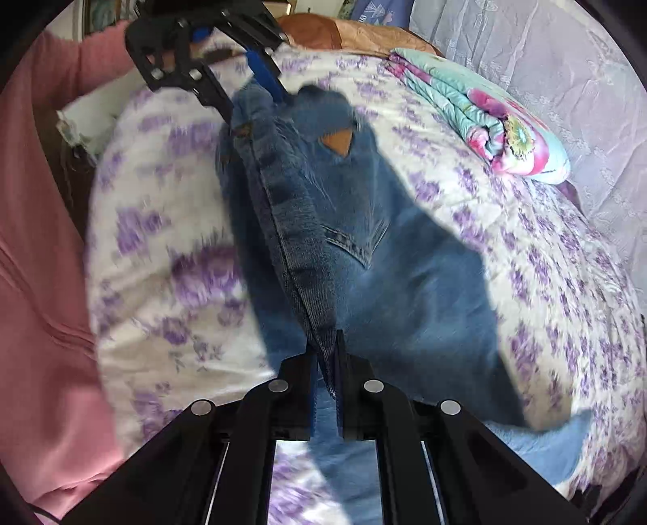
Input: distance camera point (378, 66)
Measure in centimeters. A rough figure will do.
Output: around 44 cm
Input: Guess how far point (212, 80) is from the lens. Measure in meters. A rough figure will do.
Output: around 0.13 m
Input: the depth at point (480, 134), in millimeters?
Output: around 328 mm
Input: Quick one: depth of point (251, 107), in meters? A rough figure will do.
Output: around 0.14 m
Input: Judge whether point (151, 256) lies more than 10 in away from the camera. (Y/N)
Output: N
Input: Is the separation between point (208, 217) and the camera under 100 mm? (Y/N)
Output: N
